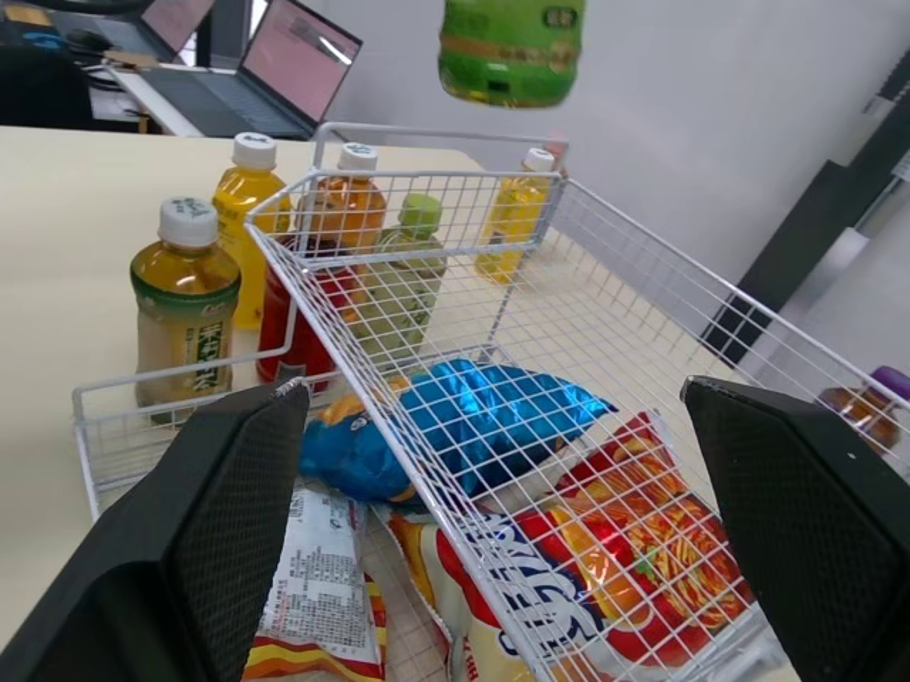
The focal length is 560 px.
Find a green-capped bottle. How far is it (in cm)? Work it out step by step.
Pixel: (509, 53)
Edges: (440, 53), (579, 53)
Span in pixels = 579 - 440 = 139 px
Physical span ~ 5.9 cm
Distance from the camera = focal length * physical span / span in pixels = 560 * 5.9 / 139 = 23.8 cm
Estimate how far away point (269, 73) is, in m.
1.224
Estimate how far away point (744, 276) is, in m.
0.825
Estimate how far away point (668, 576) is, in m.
0.261
